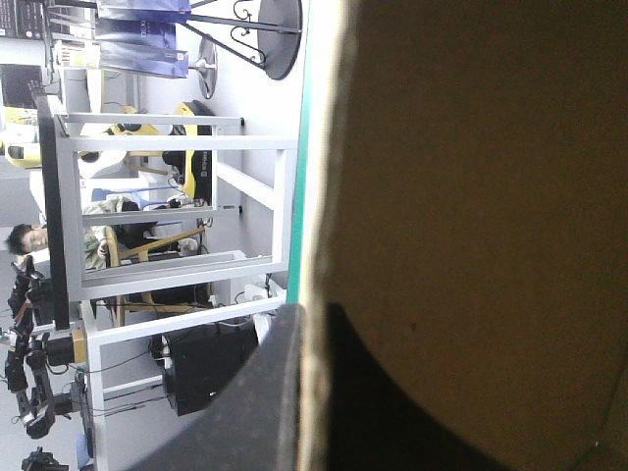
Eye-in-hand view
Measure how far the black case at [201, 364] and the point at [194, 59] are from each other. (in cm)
304.4
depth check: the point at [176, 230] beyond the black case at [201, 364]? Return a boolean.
true
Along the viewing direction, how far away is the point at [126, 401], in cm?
328.8
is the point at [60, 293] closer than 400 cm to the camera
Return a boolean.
true
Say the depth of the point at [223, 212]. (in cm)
463.0
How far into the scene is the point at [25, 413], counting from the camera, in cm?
259.9
